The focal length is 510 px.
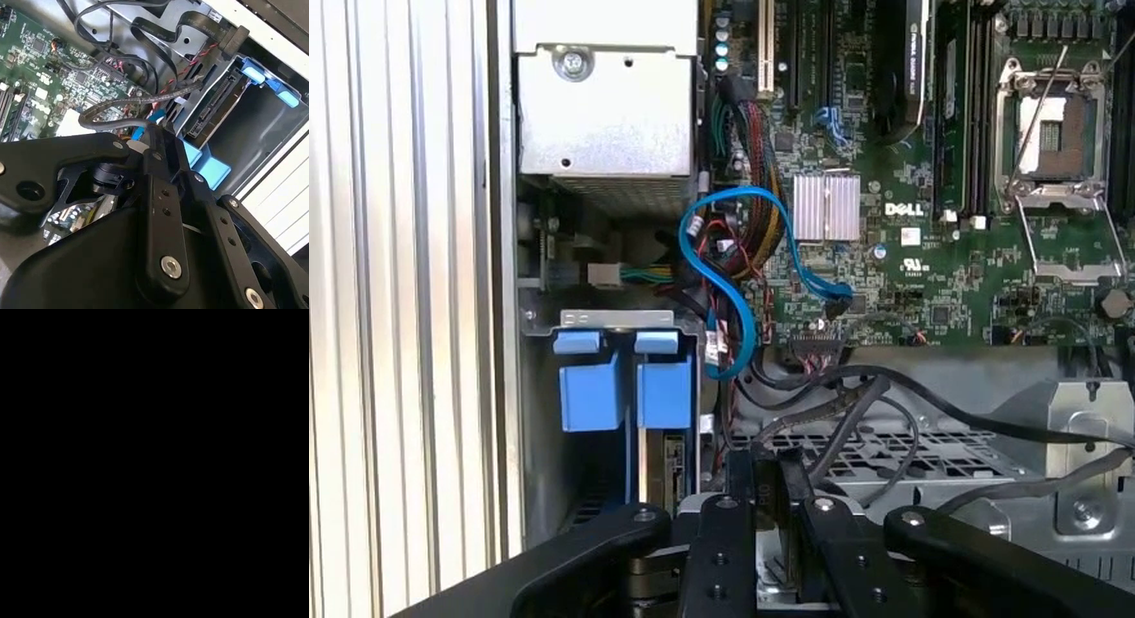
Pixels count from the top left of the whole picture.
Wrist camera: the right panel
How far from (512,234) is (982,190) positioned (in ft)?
0.956

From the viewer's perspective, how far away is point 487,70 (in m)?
0.339

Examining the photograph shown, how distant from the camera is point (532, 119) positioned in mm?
183

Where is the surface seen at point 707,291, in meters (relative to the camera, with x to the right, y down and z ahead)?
(-0.008, -0.014, 0.285)

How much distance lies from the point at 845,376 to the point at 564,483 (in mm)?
186

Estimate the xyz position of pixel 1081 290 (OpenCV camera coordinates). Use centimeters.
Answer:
(25.4, -1.8, 35.6)

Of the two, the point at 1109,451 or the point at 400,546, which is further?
the point at 400,546

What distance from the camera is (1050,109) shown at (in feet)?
1.119

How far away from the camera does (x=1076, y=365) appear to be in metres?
0.366

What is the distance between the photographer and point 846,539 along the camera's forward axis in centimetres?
9.0

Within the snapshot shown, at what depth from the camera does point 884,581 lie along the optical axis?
0.249 feet

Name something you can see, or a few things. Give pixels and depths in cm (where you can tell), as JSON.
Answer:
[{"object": "dark wire", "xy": [820, 412]}, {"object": "motherboard", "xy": [891, 257], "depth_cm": 34.4}]

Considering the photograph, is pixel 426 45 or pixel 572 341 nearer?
pixel 572 341

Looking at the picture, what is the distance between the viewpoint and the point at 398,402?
34.4cm

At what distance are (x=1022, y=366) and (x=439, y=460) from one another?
1.372ft

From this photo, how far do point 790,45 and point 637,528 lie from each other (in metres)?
0.320

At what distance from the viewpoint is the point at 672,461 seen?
0.689ft
